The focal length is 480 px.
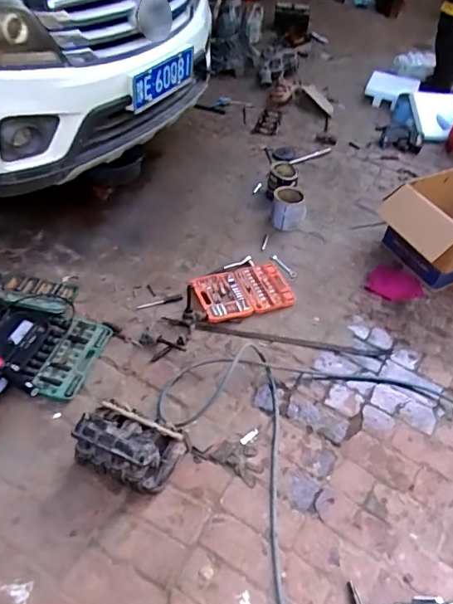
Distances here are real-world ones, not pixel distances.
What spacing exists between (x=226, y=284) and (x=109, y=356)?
1.758 feet

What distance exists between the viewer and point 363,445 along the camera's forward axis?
5.134 ft

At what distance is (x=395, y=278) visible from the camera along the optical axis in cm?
208.8

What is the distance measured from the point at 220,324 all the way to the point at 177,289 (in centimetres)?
26.5

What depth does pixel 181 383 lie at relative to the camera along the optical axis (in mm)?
1671

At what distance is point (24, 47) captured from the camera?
153.8 centimetres

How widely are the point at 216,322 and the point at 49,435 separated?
69.0 centimetres

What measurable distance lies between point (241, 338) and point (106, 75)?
1071 millimetres

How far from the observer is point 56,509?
140.5 centimetres

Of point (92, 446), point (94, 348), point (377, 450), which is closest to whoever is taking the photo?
point (92, 446)

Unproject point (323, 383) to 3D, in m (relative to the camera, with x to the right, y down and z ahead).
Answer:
(0.348, 0.293, 1.723)

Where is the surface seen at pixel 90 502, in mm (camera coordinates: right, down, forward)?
(-392, 577, 1416)

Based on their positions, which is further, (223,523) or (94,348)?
(94,348)

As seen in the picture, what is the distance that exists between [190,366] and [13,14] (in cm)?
127.0

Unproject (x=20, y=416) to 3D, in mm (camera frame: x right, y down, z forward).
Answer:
(-653, 364, 1562)

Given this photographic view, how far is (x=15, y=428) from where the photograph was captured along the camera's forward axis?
5.064 feet

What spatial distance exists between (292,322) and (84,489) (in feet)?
3.073

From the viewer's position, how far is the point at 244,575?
1299 millimetres

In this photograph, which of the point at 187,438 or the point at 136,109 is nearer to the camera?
the point at 187,438

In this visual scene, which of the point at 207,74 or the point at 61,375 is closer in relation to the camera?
the point at 61,375

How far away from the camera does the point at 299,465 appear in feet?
4.948

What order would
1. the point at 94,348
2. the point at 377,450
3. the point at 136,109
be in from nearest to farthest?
the point at 377,450
the point at 94,348
the point at 136,109

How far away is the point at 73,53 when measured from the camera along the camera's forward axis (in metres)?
1.678
